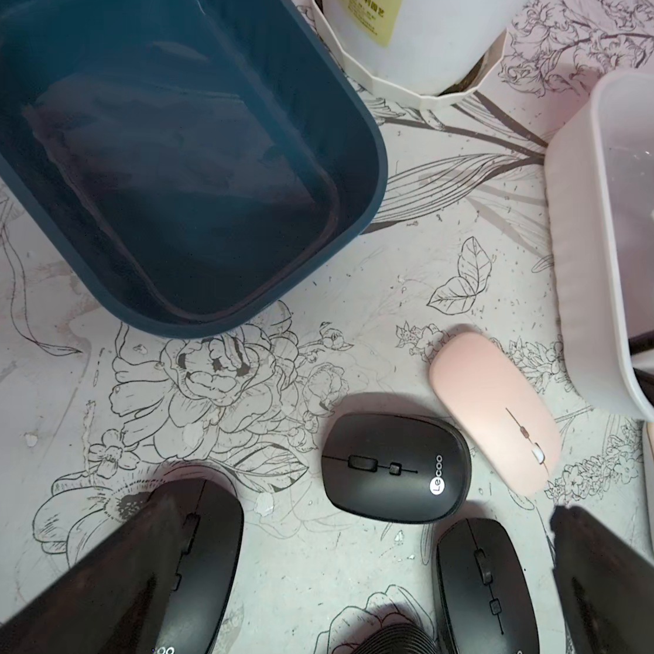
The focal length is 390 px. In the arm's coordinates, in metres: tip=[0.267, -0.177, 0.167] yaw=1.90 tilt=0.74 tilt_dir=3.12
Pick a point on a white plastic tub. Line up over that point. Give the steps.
White plastic tub: pixel (578, 252)
Where the gripper would land: (291, 449)
Gap right in the image ≈ 0.198 m
Gap up in the image ≈ 0.125 m
Image right, in the arm's axes = (cos(yaw), sin(yaw)) = (cos(1.90), sin(1.90)) = (-0.323, 0.946)
Image up, in the arm's axes = (-sin(yaw), cos(yaw)) = (-0.946, -0.323)
Move = gap right * image right + gap up * image up = 0.198 * (-0.323, 0.946) + 0.125 * (-0.946, -0.323) = (-0.182, 0.147) m
New position = tip + move = (0.267, -0.177) + (-0.182, 0.147) = (0.085, -0.030) m
Distance to move = sqrt((-0.182)^2 + 0.147^2) = 0.234 m
Lined up to begin with (within 0.02 m)? 0.234 >= 0.02, so no
